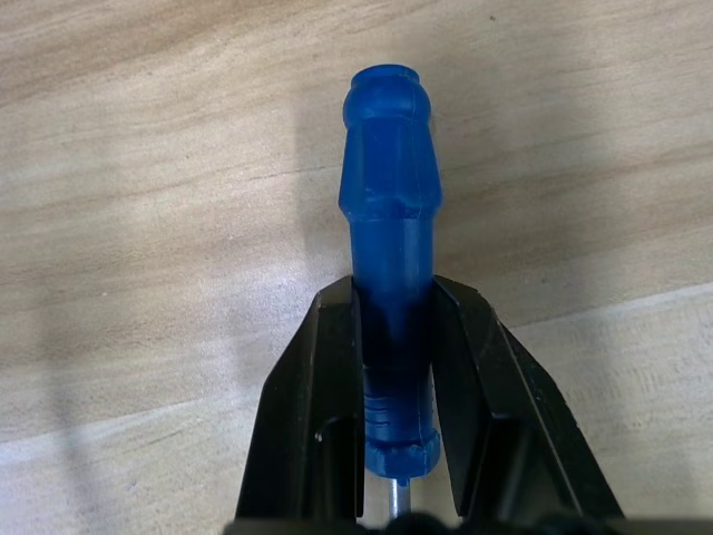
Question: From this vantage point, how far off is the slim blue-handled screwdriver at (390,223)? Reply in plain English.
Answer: By my estimate, the slim blue-handled screwdriver at (390,223) is 8.6cm from the camera.

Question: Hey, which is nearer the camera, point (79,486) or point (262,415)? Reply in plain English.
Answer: In the depth comparison of point (79,486) and point (262,415), the closer one is point (262,415).

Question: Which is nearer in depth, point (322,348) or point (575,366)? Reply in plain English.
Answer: When point (322,348) and point (575,366) are compared by distance to the camera, the closer is point (322,348).

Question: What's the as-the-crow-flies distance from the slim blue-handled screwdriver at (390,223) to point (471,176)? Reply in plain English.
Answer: Between the slim blue-handled screwdriver at (390,223) and point (471,176), the distance is 3.8cm.

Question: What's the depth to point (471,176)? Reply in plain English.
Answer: The z-distance from the camera to point (471,176) is 11.2cm.

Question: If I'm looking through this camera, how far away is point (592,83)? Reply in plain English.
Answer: From the lens, point (592,83) is about 11.2cm away.

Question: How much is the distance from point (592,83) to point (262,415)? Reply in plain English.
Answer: The estimated distance from point (262,415) to point (592,83) is 11.3cm.

